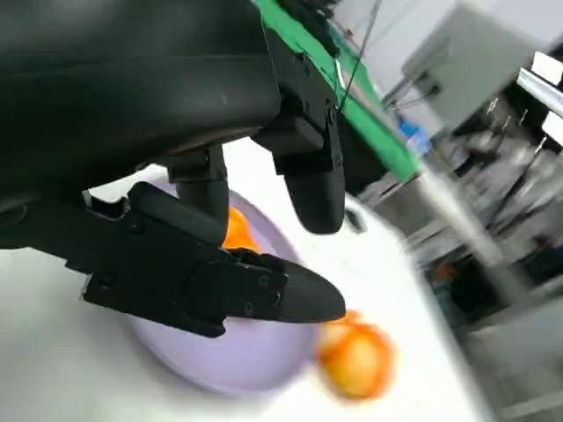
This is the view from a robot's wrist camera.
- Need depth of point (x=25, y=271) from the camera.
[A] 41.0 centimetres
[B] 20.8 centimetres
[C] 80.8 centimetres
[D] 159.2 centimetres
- [B] 20.8 centimetres
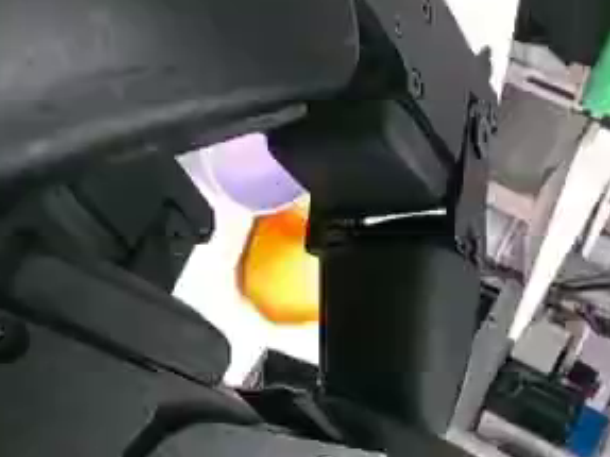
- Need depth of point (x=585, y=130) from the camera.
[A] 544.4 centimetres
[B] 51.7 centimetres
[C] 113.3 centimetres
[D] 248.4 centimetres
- [C] 113.3 centimetres
